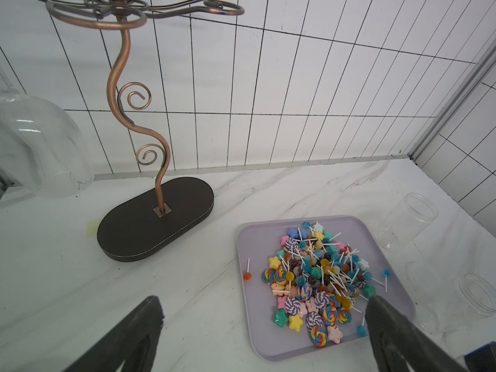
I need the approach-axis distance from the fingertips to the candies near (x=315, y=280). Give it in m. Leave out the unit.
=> 0.185
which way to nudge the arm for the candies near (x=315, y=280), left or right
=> right
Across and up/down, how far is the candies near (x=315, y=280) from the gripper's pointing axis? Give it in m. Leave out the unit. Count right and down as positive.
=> 0.093, 0.201
